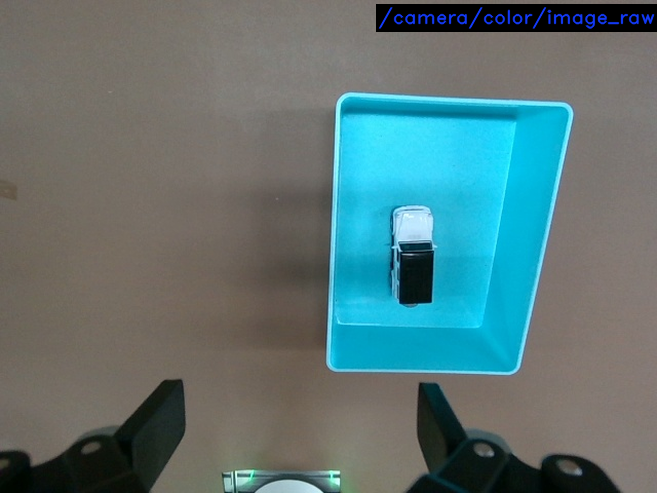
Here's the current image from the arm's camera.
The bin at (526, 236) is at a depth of 472 mm.
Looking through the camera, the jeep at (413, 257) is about 490 mm away.
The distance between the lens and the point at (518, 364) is 486 mm.
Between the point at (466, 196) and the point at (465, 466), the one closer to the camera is the point at (465, 466).
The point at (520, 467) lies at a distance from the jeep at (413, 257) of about 391 mm.
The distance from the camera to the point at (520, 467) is 105 mm.
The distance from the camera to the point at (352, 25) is 461 mm.
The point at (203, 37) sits 462 mm from the camera.
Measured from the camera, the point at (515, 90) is 487 mm away.
